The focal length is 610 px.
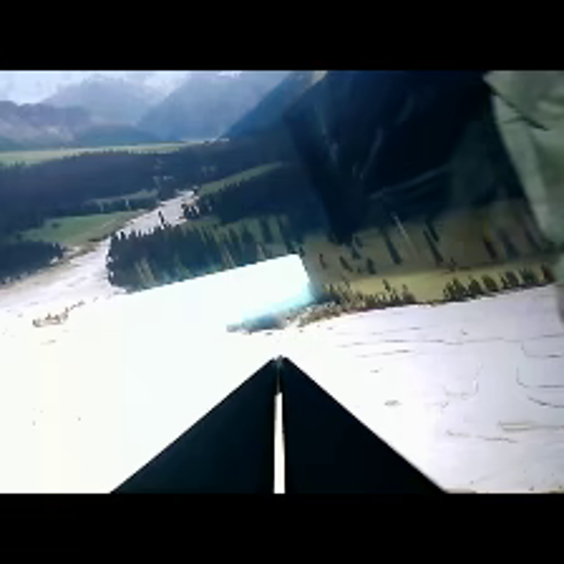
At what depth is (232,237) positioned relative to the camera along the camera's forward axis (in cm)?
62.7

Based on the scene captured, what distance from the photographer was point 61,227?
23.35 inches

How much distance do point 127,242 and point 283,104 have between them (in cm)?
27.1

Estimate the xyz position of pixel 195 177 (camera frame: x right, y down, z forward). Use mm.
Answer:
(-75, -127, 671)

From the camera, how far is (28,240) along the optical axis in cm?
57.7

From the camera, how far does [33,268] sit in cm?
56.5

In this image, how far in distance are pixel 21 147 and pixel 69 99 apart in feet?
0.250

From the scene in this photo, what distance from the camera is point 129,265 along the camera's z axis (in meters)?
0.586

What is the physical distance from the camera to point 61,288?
0.559m

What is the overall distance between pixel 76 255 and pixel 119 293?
59mm

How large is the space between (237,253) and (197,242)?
4.2 centimetres

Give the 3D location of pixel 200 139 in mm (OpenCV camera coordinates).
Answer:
(-73, -175, 698)

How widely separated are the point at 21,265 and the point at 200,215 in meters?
0.184

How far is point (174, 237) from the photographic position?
0.604 m

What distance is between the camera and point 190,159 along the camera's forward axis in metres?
0.681

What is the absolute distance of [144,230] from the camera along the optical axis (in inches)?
23.77

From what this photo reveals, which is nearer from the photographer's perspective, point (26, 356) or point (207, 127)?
point (26, 356)

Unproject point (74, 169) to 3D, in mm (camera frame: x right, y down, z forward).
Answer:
(-197, -127, 632)

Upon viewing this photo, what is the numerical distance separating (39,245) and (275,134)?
307 millimetres
